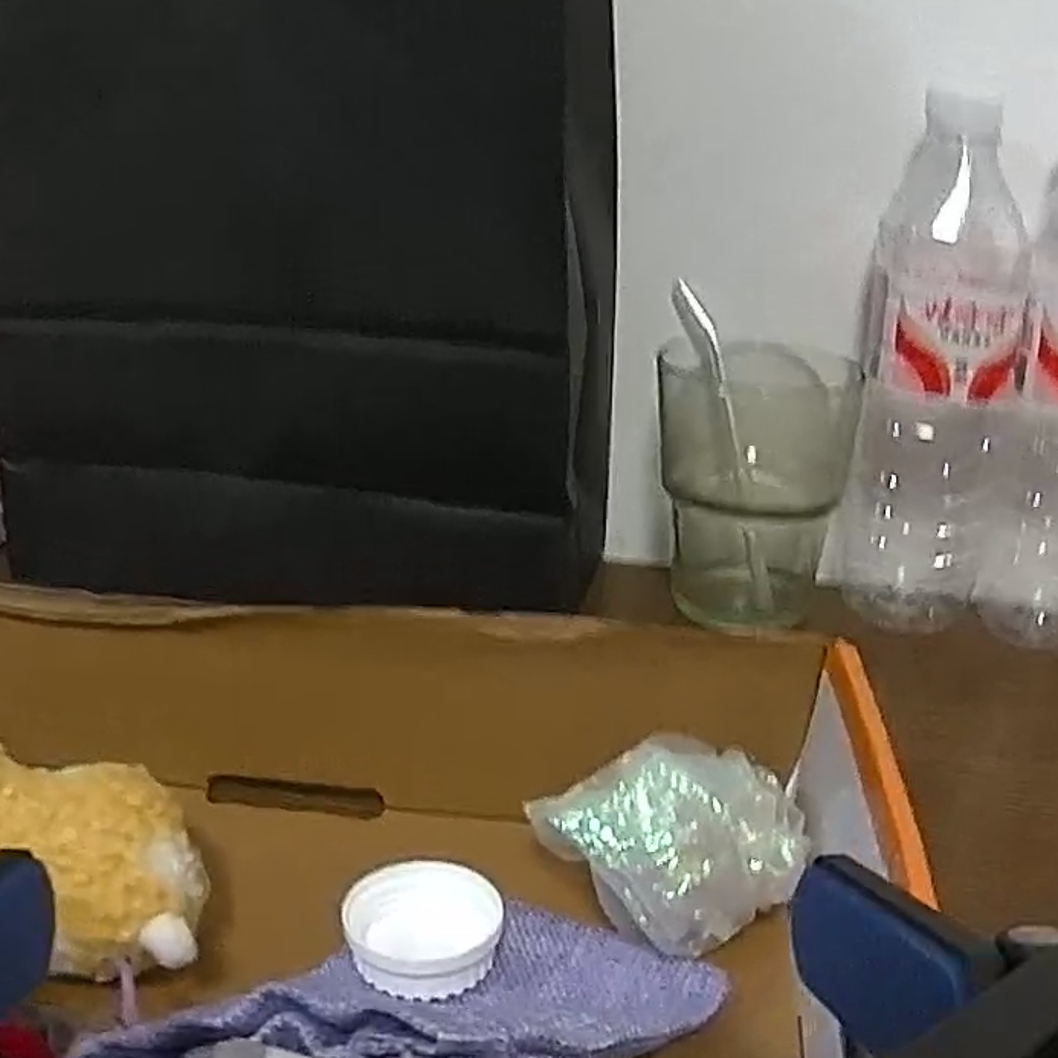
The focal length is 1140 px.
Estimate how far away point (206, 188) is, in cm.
40.8
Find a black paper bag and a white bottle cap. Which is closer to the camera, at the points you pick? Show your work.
Black paper bag: at (299, 116), depth ~ 38.5 cm
White bottle cap: at (419, 922), depth ~ 28.1 cm
Depths: 28.1 < 38.5
Closer to the camera: white bottle cap
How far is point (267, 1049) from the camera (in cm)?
17.0
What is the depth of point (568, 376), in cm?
38.6
